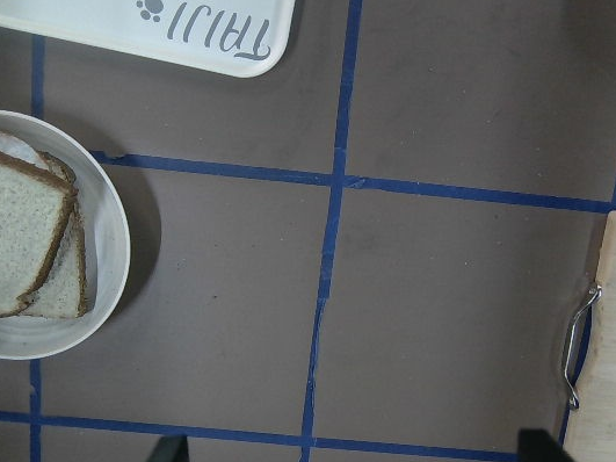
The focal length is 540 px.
Q1. How far away does the spot at 611,231 sit from the point where this was shot, in millimetres? A rough figure will do.
A1. 446 millimetres

Q2. The spot at 171,450 and the spot at 118,338: how much farther off is the second one, in millimetres? A rough figure will do.
A2. 334 millimetres

Q3. i need the depth for the spot at 64,137
Use millimetres. A rough figure will do.
A3. 410 millimetres

Q4. From this vantage point, how far off is the spot at 280,173, in millimetres? A rough figure will do.
A4. 443 millimetres

Q5. Taking depth into account, what's the distance between the spot at 280,173 and the spot at 64,137, in millimetres? A rough figure will do.
A5. 166 millimetres

Q6. From the camera's point of view, is the spot at 101,229 more than 1000 millimetres away? Write 1 for yes and 0 for no.
A6. 0

Q7. Estimate the true distance between the spot at 611,231 and the spot at 171,450. Use millimetres. A rough figure will do.
A7. 428 millimetres

Q8. How far is the spot at 118,338 located from the spot at 60,430, in millimetres? A rough figure will do.
A8. 105 millimetres

